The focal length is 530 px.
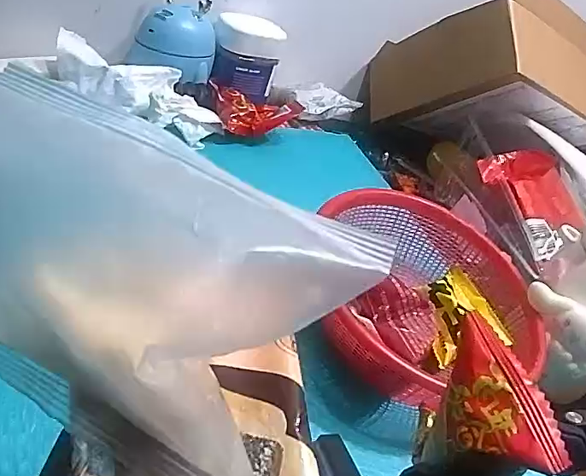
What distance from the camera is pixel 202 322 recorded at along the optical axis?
9.3 centimetres

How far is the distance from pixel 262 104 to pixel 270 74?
0.035m

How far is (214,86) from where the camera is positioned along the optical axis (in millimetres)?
510

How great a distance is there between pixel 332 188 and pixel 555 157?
26.0 cm

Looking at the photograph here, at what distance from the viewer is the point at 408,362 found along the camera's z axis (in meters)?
0.267

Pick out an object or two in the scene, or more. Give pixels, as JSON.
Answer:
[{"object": "clear zip bag", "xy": [131, 242]}]

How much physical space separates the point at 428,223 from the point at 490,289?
70 millimetres

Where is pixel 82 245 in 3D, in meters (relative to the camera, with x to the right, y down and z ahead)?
(-0.038, 0.001, 0.090)

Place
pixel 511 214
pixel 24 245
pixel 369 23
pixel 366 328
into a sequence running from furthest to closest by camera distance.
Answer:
pixel 369 23 > pixel 511 214 > pixel 366 328 > pixel 24 245

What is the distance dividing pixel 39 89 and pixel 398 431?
10.98 inches

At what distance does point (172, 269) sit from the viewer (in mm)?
91

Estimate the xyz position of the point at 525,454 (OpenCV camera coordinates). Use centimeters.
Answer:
(6.3, 5.3, 11.9)

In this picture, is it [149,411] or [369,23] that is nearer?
[149,411]

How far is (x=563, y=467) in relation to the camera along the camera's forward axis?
116 millimetres

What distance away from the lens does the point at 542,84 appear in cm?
46.6

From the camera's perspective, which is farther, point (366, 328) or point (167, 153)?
point (366, 328)

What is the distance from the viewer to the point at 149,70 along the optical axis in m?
0.470

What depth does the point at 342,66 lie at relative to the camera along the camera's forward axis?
64.0cm
